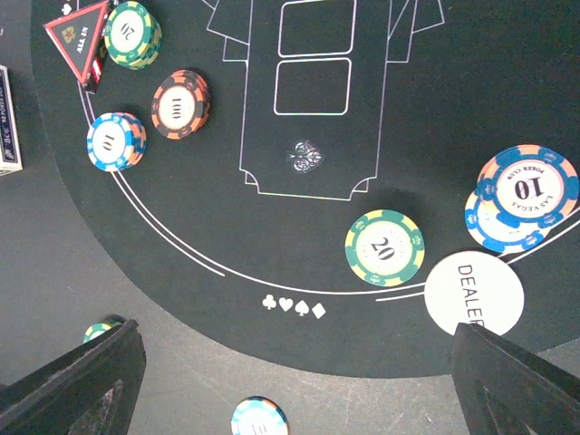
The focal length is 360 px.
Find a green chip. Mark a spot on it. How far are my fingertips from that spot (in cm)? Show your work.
Where the fingertips would meet: at (296, 342), depth ≈ 9.6 cm
Green chip: at (383, 244), depth ≈ 18.2 cm
Ahead = object depth - fingertip depth = 18.2 - 9.6 = 8.6 cm
Right of the fingertips ≈ 4.7 cm
Down from the fingertips ≈ -2.0 cm
Straight-line distance = √(ahead² + right² + down²) = √(8.6² + 4.7² + (-2.0)²) = 10.0 cm
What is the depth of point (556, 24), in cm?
17.2
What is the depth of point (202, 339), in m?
0.246
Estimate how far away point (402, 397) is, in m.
0.204
